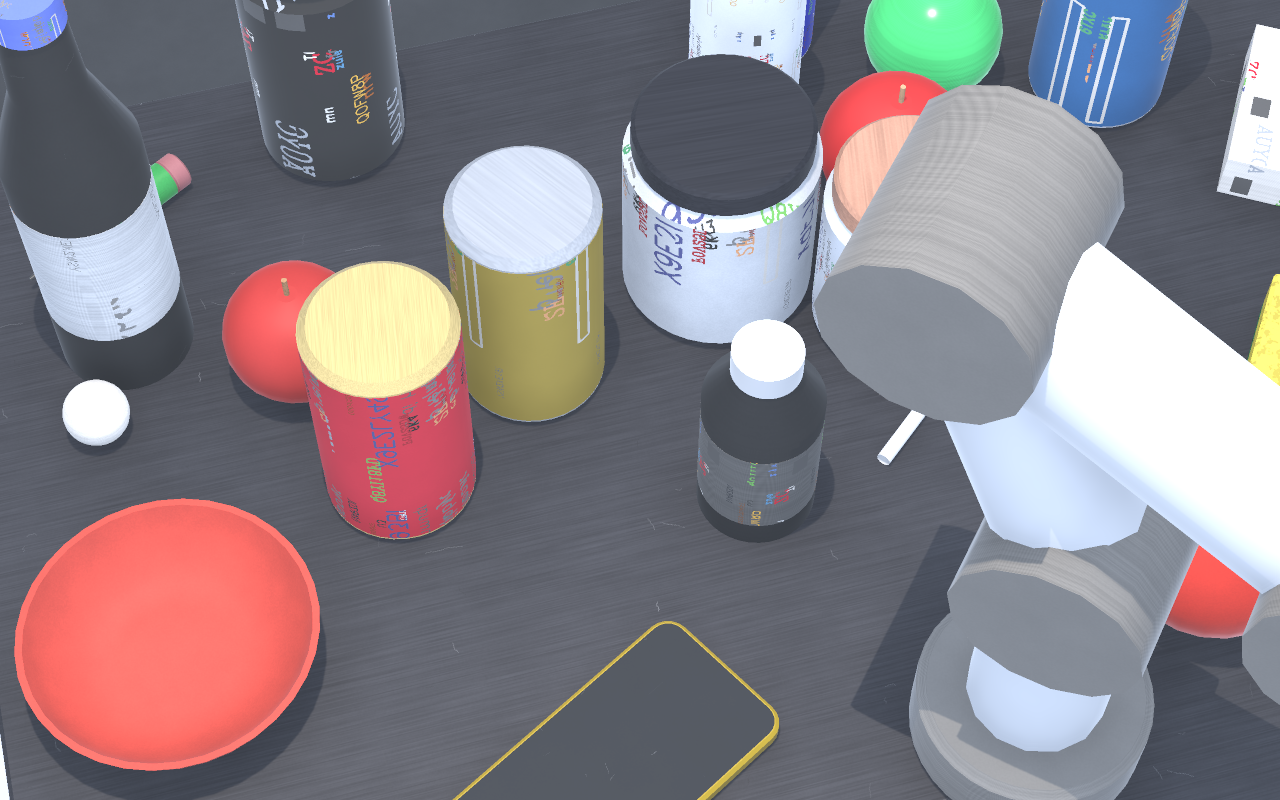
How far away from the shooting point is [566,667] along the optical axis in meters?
0.985

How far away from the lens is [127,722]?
965mm

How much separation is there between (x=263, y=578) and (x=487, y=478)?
0.110 m

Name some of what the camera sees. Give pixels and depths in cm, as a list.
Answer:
- bowl [167, 634]: 98.8 cm
- can [528, 280]: 95.5 cm

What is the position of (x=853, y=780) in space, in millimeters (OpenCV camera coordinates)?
(87, 156, 958)

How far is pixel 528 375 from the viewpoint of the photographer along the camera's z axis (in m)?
1.014

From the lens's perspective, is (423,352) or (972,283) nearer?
(972,283)

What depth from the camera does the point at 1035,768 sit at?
924 millimetres

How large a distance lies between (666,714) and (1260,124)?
16.26 inches

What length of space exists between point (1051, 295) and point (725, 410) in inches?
10.28

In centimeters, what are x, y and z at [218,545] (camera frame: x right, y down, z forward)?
(-18.0, 6.2, 99.8)

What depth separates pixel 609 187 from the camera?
1123 mm

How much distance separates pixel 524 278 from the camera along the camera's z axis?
3.129 ft

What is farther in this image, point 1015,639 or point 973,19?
point 973,19

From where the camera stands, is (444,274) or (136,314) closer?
(136,314)

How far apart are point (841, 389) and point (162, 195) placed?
1.092 ft

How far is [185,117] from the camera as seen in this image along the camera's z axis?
114.5 cm

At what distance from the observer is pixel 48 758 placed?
0.962 m
